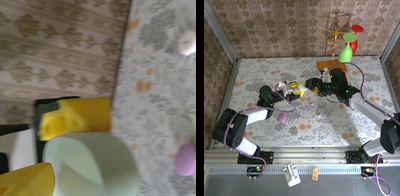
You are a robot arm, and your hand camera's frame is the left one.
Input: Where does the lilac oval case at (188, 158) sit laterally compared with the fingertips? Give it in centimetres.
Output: For the lilac oval case at (188, 158): 10.4cm right.
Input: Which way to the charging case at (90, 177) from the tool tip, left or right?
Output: From what I can see, left.
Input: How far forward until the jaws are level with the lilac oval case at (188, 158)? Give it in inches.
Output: The lilac oval case at (188, 158) is 7.2in ahead.
